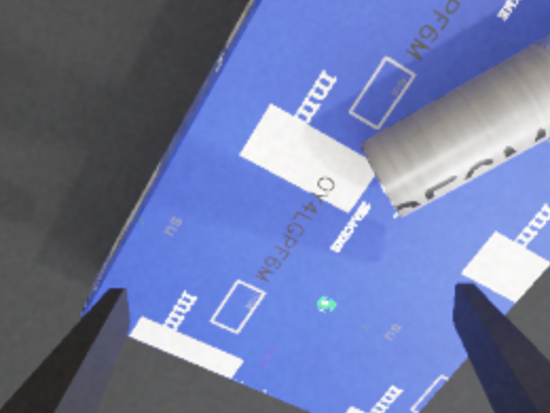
Depth of the box @ (345, 58) from the viewer (centimeters)? -> 12.8 cm.
How far from the camera would you say the battery @ (536, 94) is (centimeters)? -> 11.5 cm.
Give me the range from the camera to the surface at (544, 147). [centimeters] -> 13.9 cm.
farther from camera: the surface at (267, 403) than the surface at (248, 181)? -> Yes.
Depth to the surface at (70, 47), please. [centimeters] -> 14.5 cm.
Give me the range from the camera to the surface at (278, 176). [centimeters] -> 13.9 cm.
Find the distance between the surface at (364, 331) and the camera. [centimeters] -> 16.0 cm.
